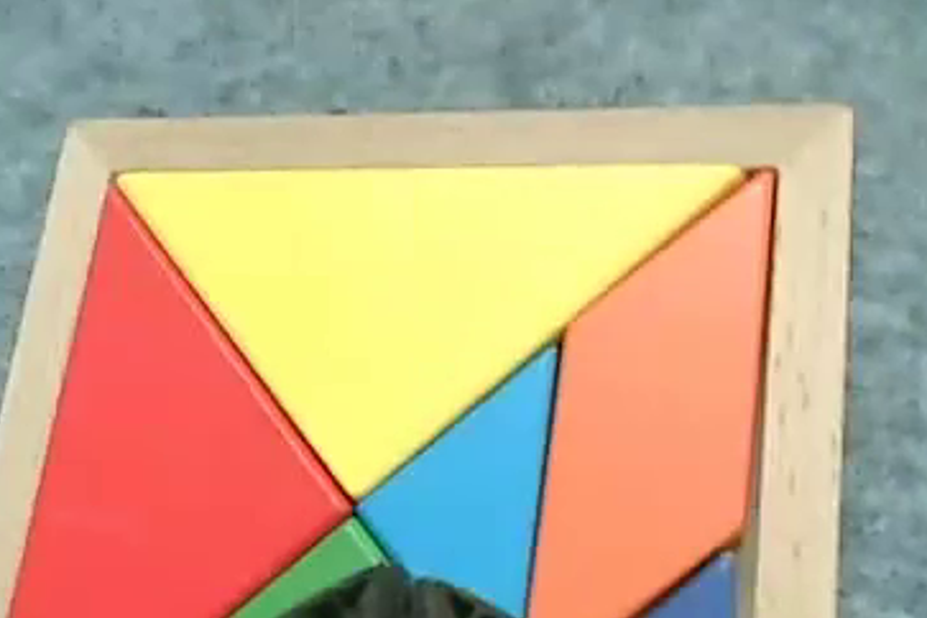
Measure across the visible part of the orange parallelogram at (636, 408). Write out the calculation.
Physical size ≈ 2.6 cm
Endpoints: (557, 399), (757, 424)
Size in pixels = √((757 - 557)² + (424 - 399)²) = 202 px
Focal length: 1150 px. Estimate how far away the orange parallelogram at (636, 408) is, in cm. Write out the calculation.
Distance = focal length · physical size / size in pixels = 1150 · 2.6 / 202 = 14.8 cm
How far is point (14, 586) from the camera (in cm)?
16.5
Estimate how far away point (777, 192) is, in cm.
15.4
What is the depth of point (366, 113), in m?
0.184
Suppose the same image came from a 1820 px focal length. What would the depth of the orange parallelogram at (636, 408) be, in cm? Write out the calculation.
Distance = focal length · physical size / size in pixels = 1820 · 2.6 / 202 = 23.4 cm
